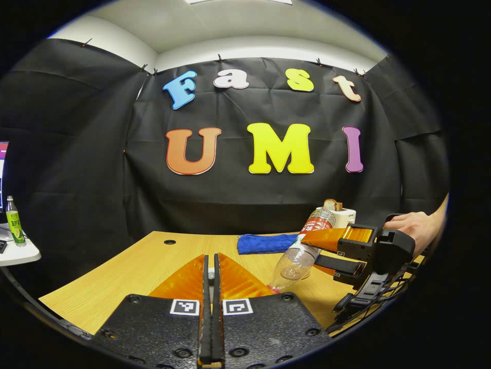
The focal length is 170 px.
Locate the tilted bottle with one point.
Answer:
(296, 259)

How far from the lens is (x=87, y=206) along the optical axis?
0.487m

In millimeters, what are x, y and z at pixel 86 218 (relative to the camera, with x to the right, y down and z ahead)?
(-724, 182, 473)

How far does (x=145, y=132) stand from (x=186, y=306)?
1.004 m

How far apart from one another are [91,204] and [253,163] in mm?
841

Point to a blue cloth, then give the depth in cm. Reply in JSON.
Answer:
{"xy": [267, 242], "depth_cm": 63.0}

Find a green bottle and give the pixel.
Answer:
(13,221)

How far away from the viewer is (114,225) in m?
0.634

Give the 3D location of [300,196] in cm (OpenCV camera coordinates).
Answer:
(27.6, 6.2, 78.1)

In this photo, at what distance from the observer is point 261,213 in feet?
2.538

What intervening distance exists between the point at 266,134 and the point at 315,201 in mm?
457

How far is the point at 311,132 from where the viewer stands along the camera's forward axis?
809 mm

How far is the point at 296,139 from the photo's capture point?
807 mm

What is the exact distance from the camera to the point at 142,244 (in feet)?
1.747

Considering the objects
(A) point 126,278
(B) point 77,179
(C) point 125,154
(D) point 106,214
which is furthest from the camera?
(C) point 125,154

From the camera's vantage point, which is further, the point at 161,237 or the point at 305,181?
the point at 305,181

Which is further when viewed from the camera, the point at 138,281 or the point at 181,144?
the point at 181,144

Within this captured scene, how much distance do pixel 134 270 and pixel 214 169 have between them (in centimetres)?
61.2

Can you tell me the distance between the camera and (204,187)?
77.6 cm

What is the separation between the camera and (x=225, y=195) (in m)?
0.773

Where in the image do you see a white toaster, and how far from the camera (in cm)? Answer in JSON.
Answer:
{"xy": [339, 214], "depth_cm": 58.3}
